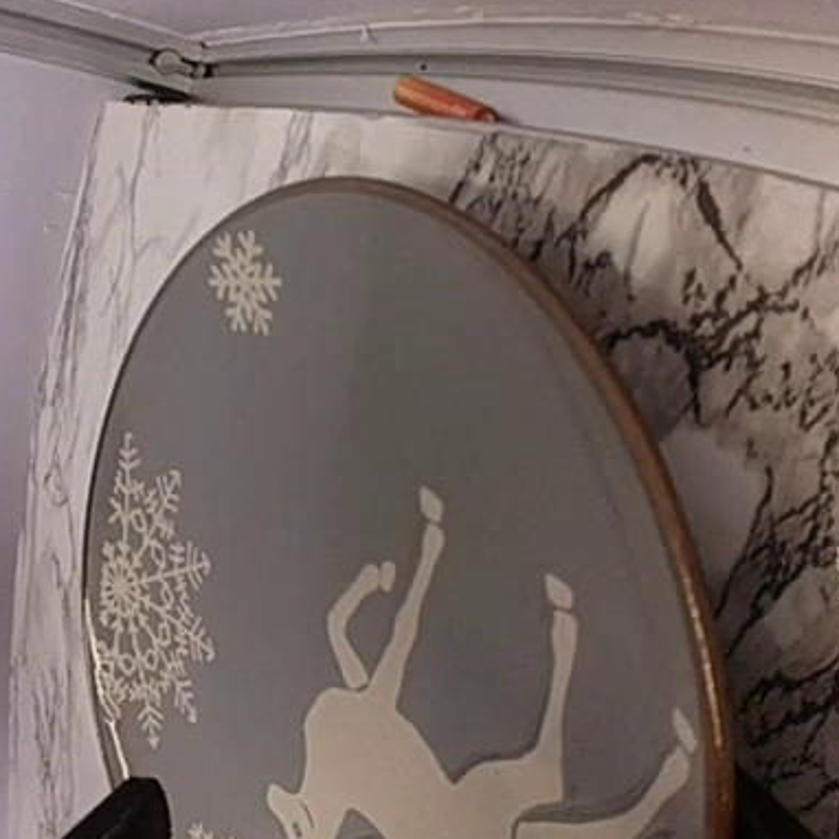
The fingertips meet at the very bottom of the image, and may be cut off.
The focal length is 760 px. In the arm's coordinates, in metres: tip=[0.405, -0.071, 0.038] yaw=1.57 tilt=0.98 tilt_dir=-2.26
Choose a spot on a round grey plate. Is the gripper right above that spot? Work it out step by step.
Round grey plate: pixel (403, 655)
Spot straight below the gripper: (521, 783)
Gap right in the picture ~ -0.030 m
Gap up in the picture ~ 0.017 m
Picture right, in the arm's axes = (cos(yaw), sin(yaw)) = (cos(1.57), sin(1.57)) = (0.001, 1.000)
Picture up, in the arm's axes = (-sin(yaw), cos(yaw)) = (-1.000, 0.001)
Move = gap right * picture right + gap up * picture up = -0.030 * (0.001, 1.000) + 0.017 * (-1.000, 0.001) = (-0.017, -0.030) m
Goal = tip + move = (0.405, -0.071) + (-0.017, -0.030) = (0.388, -0.101) m
Length of the move = sqrt((-0.017)**2 + (-0.030)**2) = 0.034 m
Lined up (within 0.02 m)? 0.034 >= 0.02, so no
